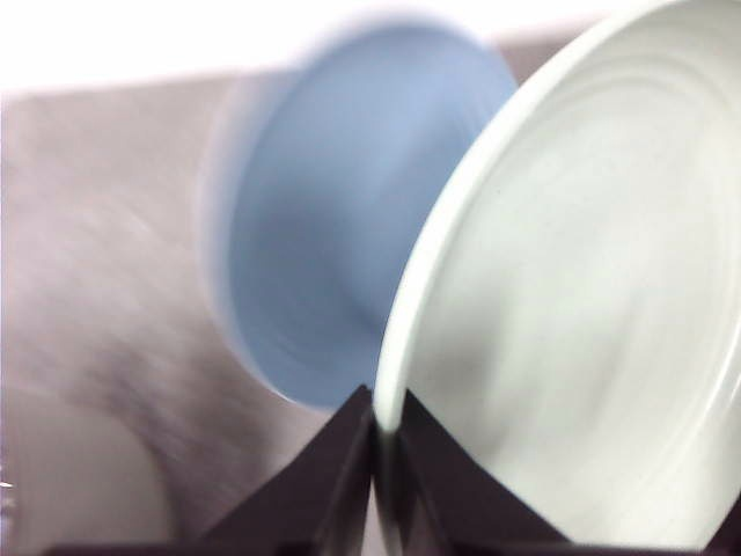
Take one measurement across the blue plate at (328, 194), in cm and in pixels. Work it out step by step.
True size ~ 17.5 cm
Edge pixels: (249, 368), (416, 24)
Apparent size = sqrt((416 - 249)**2 + (368 - 24)**2) = 382 px
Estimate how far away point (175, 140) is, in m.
0.594
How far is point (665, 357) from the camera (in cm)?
18.5
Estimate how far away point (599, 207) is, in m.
0.151
